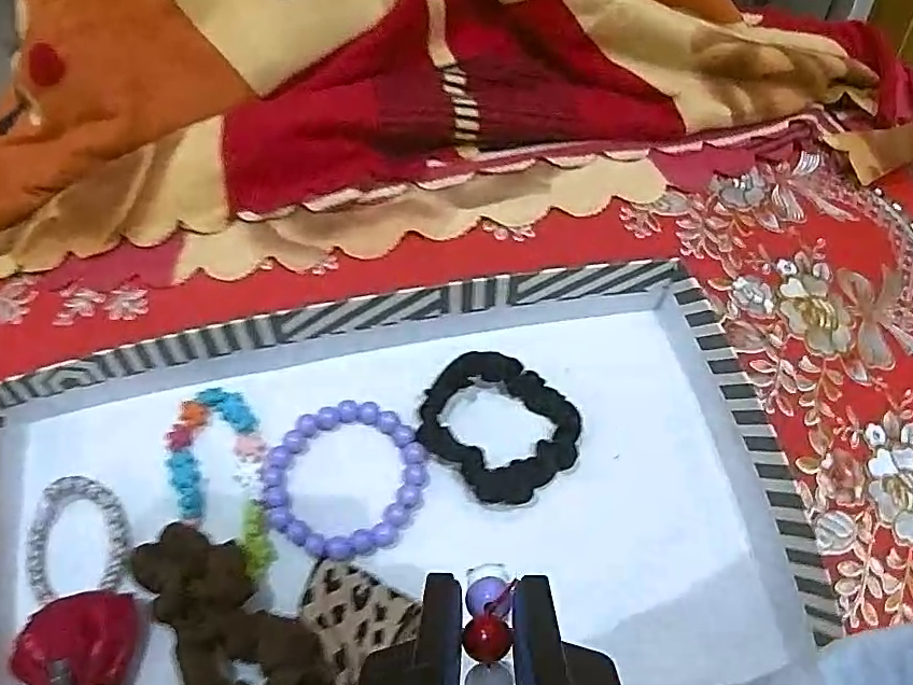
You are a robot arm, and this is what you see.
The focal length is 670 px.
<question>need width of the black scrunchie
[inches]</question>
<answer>2.5 inches</answer>
